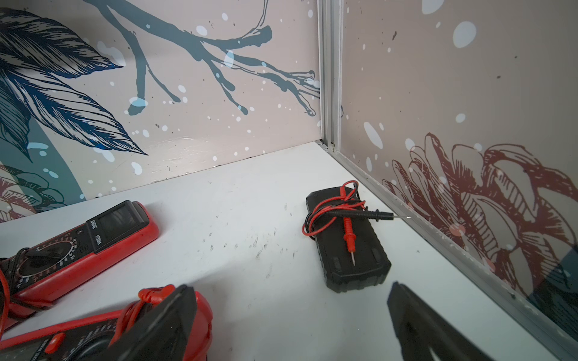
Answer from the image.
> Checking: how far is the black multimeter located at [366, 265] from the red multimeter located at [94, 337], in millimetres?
~226 millimetres
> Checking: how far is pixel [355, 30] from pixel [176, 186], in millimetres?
~445 millimetres
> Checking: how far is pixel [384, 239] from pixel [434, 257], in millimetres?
~52 millimetres
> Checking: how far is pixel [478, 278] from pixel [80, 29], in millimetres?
~692 millimetres
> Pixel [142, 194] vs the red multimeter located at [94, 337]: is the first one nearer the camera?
No
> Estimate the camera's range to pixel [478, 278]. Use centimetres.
Close to 25.0 centimetres.
